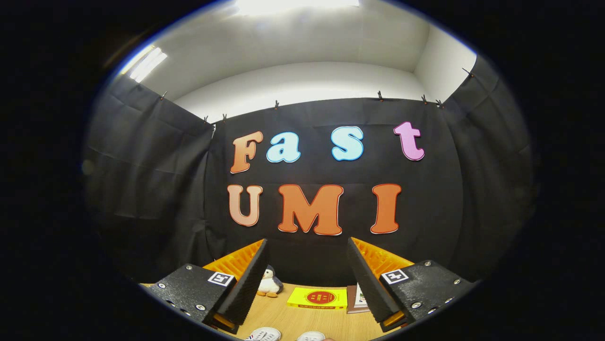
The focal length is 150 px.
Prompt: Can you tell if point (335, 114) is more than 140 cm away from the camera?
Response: no

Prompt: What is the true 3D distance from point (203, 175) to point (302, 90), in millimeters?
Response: It comes to 1301 mm.

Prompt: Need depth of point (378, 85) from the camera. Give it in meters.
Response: 1.213 m, roughly.

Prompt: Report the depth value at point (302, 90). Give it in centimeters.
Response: Maybe 134.3 cm.

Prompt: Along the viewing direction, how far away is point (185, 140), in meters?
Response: I'd estimate 0.999 m.

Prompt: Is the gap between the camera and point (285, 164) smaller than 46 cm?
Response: no

